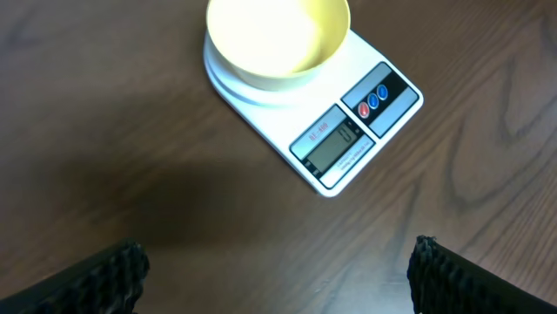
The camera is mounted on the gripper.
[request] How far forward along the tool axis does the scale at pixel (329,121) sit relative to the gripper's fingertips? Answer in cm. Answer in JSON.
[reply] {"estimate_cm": 18.8}
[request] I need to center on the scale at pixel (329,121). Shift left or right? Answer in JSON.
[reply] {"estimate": "right"}
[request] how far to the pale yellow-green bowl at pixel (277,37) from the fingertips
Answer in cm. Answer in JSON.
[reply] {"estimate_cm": 23.3}
